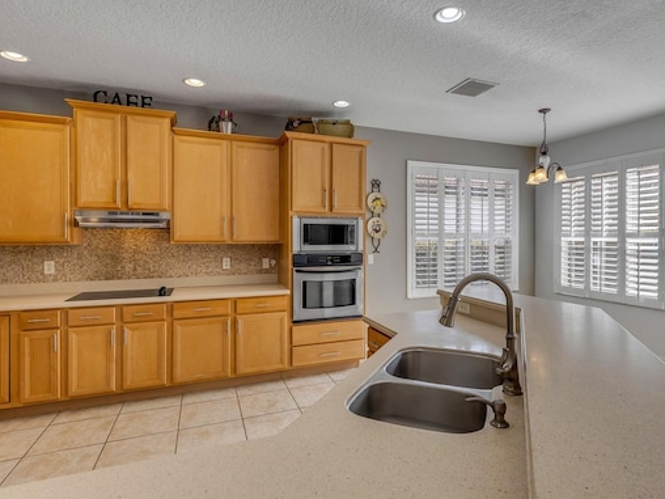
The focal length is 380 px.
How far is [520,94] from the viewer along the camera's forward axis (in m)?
3.29

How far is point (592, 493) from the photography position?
0.63 meters

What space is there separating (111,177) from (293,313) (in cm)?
199

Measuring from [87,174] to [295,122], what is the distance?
1.88m

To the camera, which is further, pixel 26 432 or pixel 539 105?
pixel 539 105

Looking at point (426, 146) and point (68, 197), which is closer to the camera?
point (68, 197)

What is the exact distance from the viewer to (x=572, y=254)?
186 inches

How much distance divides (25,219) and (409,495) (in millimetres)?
3655

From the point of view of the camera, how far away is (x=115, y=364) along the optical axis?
3255 millimetres

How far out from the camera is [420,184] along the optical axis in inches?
185

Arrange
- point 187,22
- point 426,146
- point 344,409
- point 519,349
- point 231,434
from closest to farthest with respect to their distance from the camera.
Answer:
point 344,409 → point 519,349 → point 187,22 → point 231,434 → point 426,146

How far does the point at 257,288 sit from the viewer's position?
12.6ft

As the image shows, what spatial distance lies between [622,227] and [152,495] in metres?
4.95

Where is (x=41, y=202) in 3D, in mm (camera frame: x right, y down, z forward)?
(-2341, -385, 3256)

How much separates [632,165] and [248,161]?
4161 mm

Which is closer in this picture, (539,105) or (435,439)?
(435,439)

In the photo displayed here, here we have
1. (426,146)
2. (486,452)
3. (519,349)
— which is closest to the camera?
(486,452)

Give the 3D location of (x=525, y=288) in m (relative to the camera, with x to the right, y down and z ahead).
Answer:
(2.80, 0.57, 5.31)

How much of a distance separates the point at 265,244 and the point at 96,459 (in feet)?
7.44

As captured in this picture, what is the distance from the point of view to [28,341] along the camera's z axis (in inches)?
120

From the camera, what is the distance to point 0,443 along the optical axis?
278 cm

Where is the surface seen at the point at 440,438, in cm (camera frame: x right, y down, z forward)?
(29, 50, 100)

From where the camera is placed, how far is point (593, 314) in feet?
6.86
